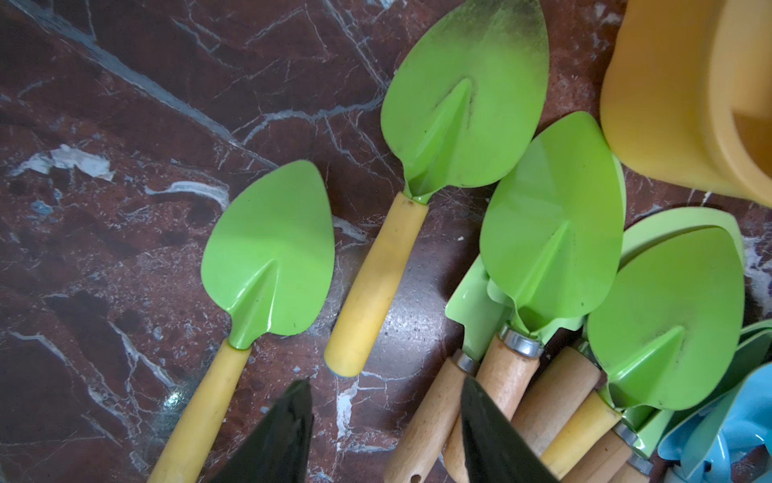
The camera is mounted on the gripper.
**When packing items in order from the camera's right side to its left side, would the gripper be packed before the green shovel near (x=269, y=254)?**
Yes

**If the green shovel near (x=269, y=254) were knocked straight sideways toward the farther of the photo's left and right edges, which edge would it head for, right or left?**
Right

